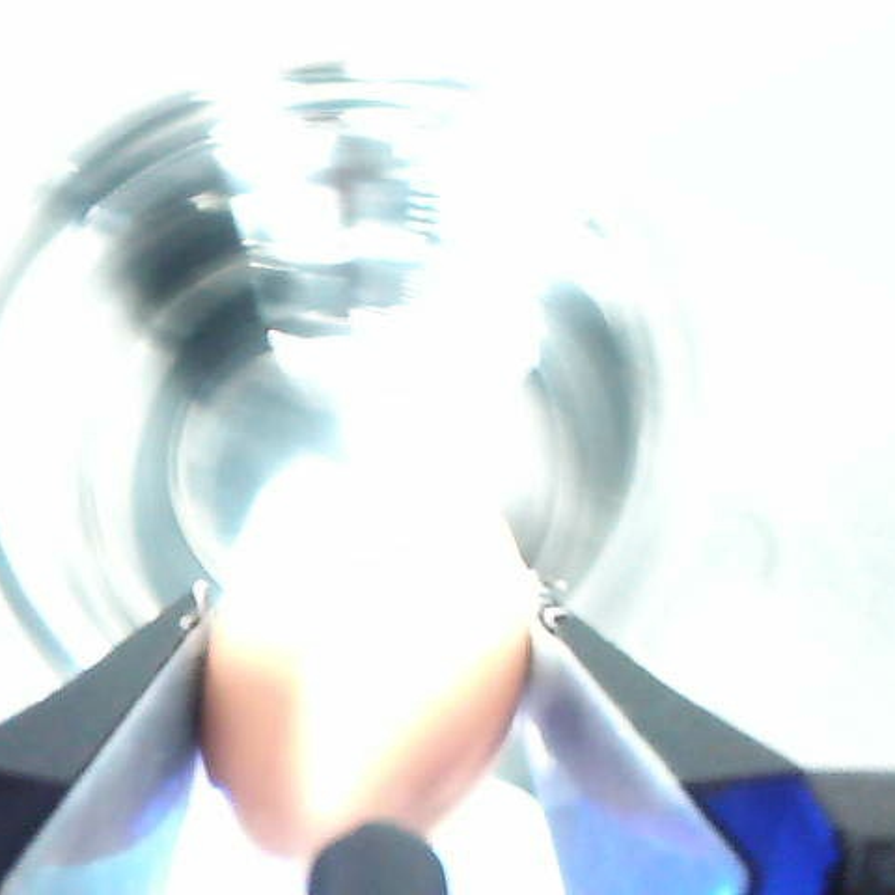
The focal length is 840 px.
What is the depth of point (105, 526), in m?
0.316
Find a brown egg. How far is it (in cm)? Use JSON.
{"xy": [370, 660], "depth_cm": 11.3}
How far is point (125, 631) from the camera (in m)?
0.307
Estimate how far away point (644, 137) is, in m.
0.433
